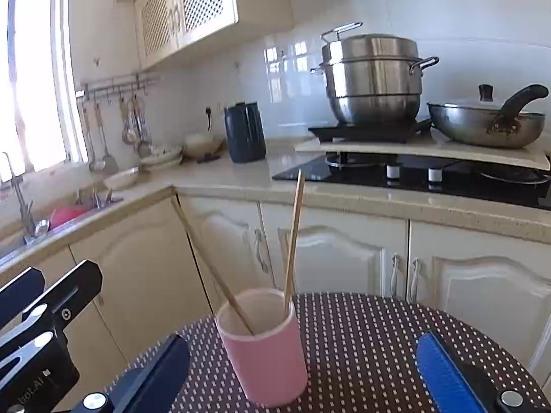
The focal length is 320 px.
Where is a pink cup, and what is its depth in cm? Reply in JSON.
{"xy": [264, 349], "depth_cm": 28.5}
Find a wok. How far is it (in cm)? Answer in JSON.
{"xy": [488, 122], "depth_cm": 55.0}
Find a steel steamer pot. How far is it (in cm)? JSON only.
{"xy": [373, 78], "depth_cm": 70.0}
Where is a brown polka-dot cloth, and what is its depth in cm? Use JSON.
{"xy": [378, 394], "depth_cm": 32.2}
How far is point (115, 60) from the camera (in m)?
1.157
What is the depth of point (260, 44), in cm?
122.1
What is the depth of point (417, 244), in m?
0.621
